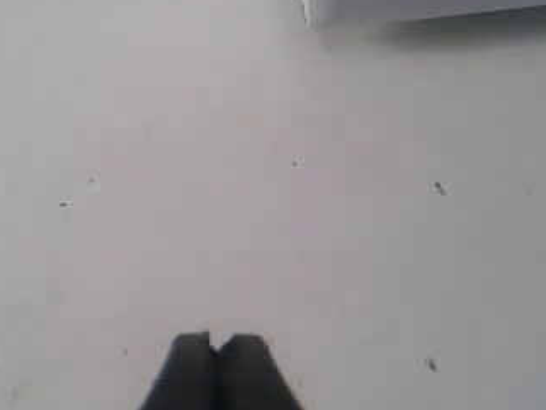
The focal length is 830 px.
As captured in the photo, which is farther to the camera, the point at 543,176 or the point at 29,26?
the point at 29,26

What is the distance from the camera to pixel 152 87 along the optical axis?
0.355m

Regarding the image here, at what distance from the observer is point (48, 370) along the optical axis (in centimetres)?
25.5

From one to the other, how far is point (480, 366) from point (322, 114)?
0.411ft

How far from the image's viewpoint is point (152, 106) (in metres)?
0.345

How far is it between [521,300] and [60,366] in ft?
0.478

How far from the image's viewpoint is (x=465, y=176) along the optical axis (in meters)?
0.312

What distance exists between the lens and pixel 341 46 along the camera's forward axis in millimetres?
370

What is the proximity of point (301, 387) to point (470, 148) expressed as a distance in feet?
0.399

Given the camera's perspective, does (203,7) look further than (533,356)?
Yes

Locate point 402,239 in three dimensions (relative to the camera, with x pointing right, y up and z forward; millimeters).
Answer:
(44, -12, 293)

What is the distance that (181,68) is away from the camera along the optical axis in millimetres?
364

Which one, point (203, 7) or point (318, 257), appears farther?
point (203, 7)

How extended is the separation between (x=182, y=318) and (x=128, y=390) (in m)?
0.030

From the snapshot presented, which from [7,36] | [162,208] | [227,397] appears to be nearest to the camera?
[227,397]

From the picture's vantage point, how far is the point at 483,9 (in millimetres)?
345

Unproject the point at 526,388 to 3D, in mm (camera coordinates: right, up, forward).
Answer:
(72, -53, 252)

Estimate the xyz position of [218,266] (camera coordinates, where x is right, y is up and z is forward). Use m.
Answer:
(-0.019, -0.021, 0.284)

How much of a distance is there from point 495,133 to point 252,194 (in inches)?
3.81

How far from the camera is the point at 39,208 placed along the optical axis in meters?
0.304

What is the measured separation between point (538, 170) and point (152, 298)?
0.482 ft

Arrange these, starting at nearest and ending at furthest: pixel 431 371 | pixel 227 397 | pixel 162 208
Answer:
pixel 227 397
pixel 431 371
pixel 162 208

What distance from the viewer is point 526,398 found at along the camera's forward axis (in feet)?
0.819
